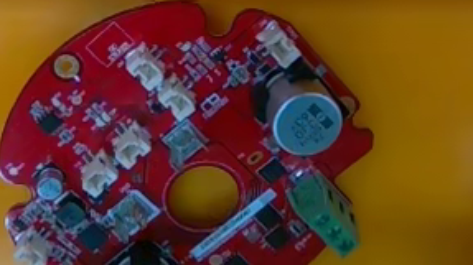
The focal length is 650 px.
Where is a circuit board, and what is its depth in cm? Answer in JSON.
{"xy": [99, 144], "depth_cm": 16.3}
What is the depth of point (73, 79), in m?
0.158
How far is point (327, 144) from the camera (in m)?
0.147
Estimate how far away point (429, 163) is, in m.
0.170
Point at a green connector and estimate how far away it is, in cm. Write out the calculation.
Pixel: (325, 209)
Opposite edges: (297, 185), (357, 239)
Apparent size = √((357 - 297)² + (239 - 185)²) = 81 px
Physical size ≈ 1.9 cm
Depth = focal length · physical size / apparent size = 650 · 1.9 / 81 = 15.2 cm
